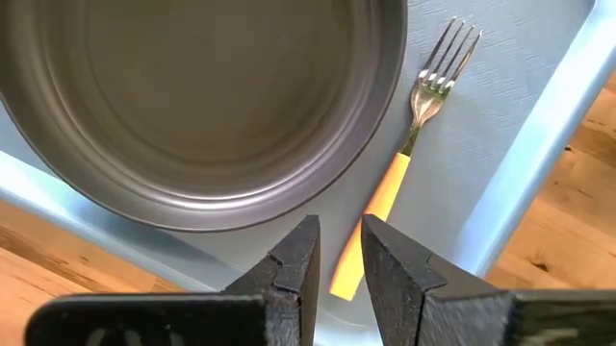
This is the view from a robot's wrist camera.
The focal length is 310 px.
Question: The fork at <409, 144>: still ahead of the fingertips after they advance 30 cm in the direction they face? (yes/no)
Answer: no

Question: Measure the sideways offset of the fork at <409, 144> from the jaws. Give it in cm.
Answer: right by 5.7 cm

